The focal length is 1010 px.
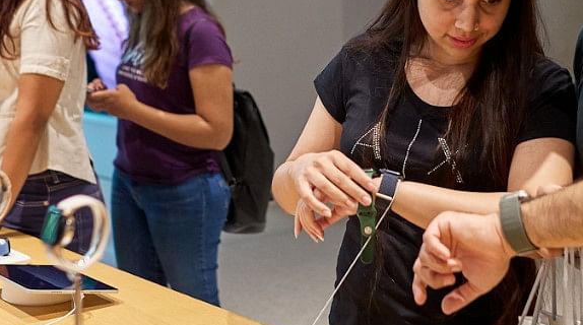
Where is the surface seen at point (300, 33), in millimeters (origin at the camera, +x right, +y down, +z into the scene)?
(50, -746, 5772)

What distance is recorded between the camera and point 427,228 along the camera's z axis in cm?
146

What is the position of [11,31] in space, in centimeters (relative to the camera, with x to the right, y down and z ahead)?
(-65, -30, 231)

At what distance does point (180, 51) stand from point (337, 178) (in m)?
1.63

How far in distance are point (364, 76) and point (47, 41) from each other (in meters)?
0.87

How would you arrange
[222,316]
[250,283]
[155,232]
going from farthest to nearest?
[250,283], [155,232], [222,316]

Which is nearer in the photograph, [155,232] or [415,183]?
[415,183]

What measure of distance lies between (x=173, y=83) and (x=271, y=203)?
114 inches

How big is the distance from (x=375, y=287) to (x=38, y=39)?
1044mm

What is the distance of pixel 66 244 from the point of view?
1067mm

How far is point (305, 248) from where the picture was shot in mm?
5523

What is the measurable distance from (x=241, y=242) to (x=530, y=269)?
161 inches

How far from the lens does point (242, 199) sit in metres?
3.28

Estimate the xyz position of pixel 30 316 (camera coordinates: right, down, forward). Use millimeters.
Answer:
(-470, 277, 1821)

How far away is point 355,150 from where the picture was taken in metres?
1.73

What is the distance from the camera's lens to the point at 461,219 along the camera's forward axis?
51.9 inches

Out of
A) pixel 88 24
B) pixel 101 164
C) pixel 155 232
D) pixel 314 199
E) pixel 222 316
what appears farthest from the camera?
pixel 101 164

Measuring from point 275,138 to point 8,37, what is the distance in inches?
141

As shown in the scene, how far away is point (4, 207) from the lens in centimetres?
128

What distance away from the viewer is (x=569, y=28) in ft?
15.3

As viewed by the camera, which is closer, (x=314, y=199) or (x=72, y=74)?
(x=314, y=199)

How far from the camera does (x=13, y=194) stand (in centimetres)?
235
